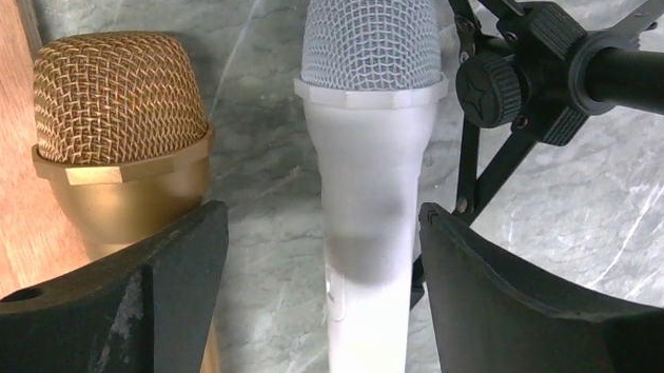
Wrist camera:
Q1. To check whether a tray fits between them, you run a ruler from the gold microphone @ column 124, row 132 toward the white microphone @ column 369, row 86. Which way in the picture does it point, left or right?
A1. right

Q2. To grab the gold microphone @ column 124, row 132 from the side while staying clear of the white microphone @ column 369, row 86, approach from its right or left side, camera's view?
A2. left

